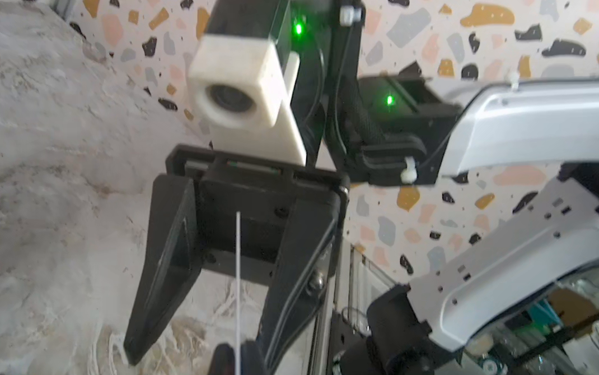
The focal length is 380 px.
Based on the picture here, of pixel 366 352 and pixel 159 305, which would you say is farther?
pixel 366 352

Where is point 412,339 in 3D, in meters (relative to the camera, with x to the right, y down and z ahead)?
(0.115, 0.151, 0.451)

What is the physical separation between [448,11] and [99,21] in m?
0.67

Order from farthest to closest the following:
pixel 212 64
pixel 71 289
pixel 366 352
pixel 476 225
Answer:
pixel 476 225 > pixel 366 352 > pixel 71 289 > pixel 212 64

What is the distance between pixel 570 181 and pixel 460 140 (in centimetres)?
18.7

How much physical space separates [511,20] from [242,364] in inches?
28.56

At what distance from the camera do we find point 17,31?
0.53m

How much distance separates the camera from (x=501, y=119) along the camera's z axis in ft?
0.95

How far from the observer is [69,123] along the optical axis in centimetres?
48.0

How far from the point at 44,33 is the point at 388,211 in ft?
2.34

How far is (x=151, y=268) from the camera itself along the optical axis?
164 millimetres

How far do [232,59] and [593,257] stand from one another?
1.289 ft

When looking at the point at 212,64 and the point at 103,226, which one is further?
the point at 103,226

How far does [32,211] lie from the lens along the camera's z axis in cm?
36.2

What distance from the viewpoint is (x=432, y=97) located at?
0.947ft

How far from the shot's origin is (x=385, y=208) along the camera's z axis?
31.44 inches

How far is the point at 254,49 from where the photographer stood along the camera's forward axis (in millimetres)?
136

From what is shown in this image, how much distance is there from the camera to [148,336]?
162mm

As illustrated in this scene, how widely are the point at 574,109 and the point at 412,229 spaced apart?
0.52 meters

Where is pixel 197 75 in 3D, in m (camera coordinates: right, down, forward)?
(-0.041, -0.041, 0.142)

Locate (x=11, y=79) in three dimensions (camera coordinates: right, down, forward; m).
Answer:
(-0.400, -0.138, 0.456)

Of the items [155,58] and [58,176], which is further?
[155,58]

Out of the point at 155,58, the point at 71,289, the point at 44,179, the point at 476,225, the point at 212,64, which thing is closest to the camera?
the point at 212,64
